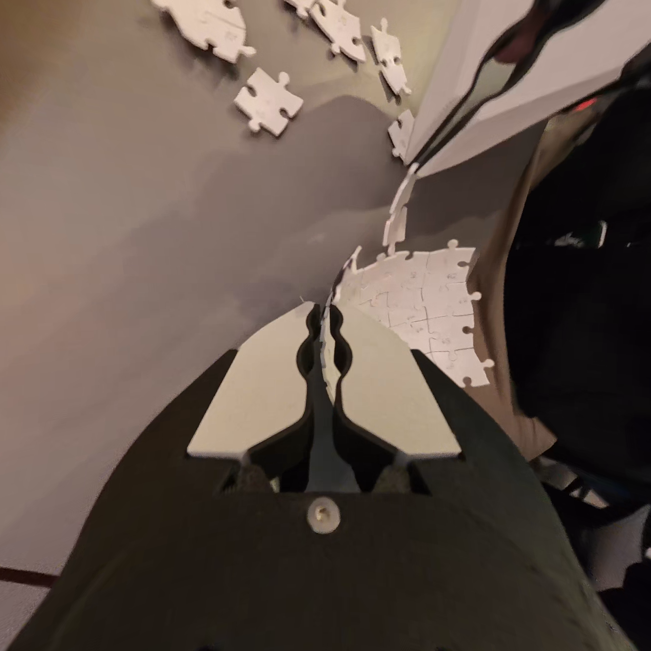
Checking the spot at (518, 42) against the spot at (472, 495), the one with less depth is the spot at (472, 495).
The spot at (178, 155) sits 13.4 centimetres from the camera.
The camera is separated from the spot at (470, 401) by 7.5 centimetres.
The distance separating the spot at (17, 185) and the spot at (178, 155) is roughly 6.3 centimetres.
